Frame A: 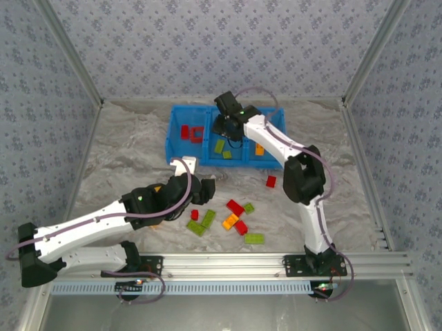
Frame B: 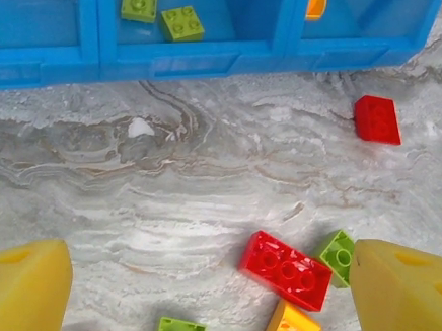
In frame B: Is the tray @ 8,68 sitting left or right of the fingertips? I'd say left.
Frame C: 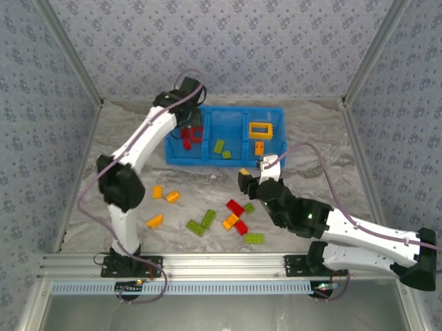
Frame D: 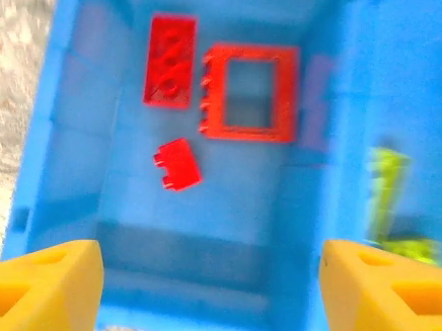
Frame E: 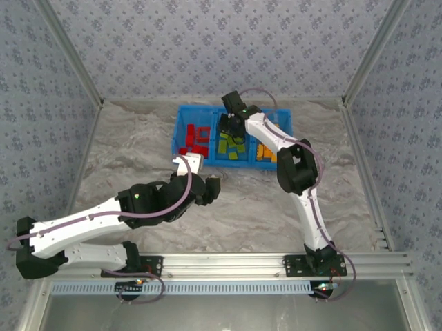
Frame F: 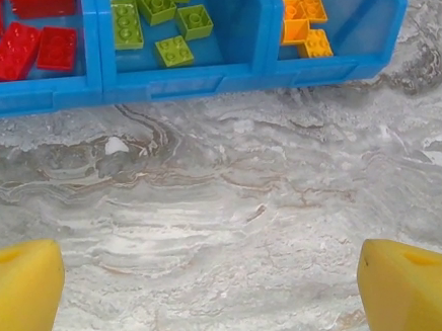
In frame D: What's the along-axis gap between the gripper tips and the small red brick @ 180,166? 15 centimetres in the pointing direction.
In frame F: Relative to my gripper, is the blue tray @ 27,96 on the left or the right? Left, as far as I can tell.
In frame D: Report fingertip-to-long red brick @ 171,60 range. It measures 20 centimetres.
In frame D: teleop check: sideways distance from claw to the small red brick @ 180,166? For the small red brick @ 180,166: 2 centimetres to the left.
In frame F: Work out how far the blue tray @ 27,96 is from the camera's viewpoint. Estimated at 33 centimetres.
